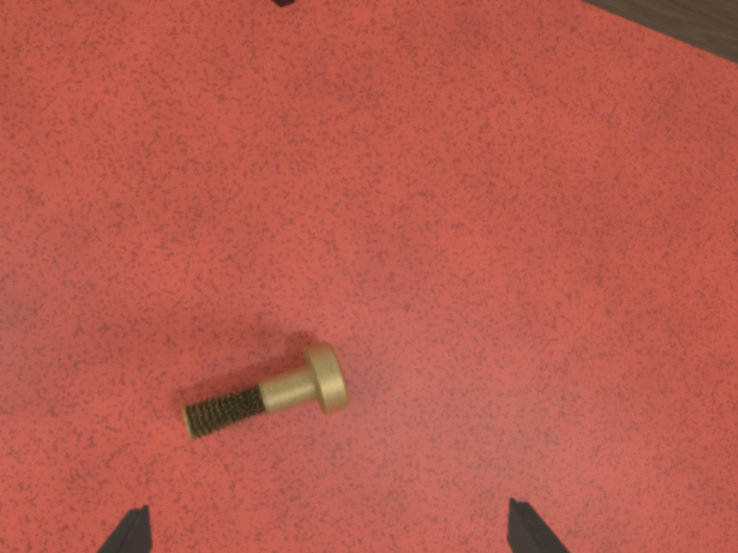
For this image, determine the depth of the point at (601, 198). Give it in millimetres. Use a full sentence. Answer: Seen from the camera, the point at (601, 198) lies at a depth of 352 mm.
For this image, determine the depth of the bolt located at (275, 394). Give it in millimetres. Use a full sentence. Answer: Seen from the camera, the bolt located at (275, 394) lies at a depth of 262 mm.
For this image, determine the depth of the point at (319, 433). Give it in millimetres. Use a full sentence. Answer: Seen from the camera, the point at (319, 433) lies at a depth of 296 mm.
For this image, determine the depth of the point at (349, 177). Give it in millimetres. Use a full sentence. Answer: Seen from the camera, the point at (349, 177) lies at a depth of 306 mm.
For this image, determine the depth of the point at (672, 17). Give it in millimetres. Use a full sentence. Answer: Seen from the camera, the point at (672, 17) lies at a depth of 1291 mm.
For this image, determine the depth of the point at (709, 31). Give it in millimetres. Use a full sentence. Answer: Seen from the camera, the point at (709, 31) lies at a depth of 1318 mm.
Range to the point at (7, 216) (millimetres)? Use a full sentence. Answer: The point at (7, 216) lies at roughly 255 mm from the camera.
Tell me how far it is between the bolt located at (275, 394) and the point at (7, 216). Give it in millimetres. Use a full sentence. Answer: From the bolt located at (275, 394) to the point at (7, 216) it is 169 mm.
